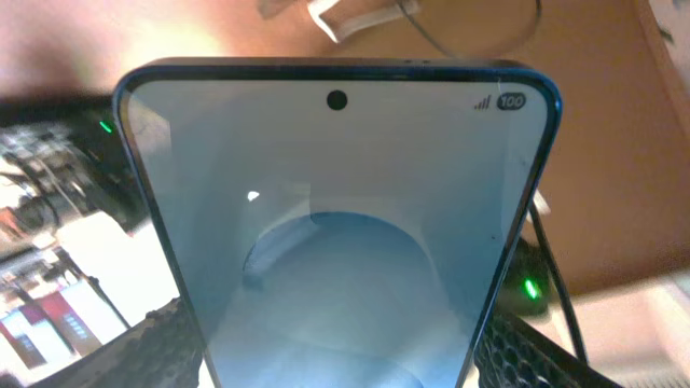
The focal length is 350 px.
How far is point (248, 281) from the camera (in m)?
0.075
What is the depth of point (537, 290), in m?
0.300
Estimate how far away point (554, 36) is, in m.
0.704
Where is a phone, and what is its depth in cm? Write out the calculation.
Pixel: (339, 172)
Opposite edges: (154, 223), (521, 223)
Size in pixels = 521 − 154 = 367 px
Actual size ≈ 7.1 cm
Distance from the camera = focal length × actual size ÷ size in pixels = 350 × 7.1 ÷ 367 = 6.8 cm
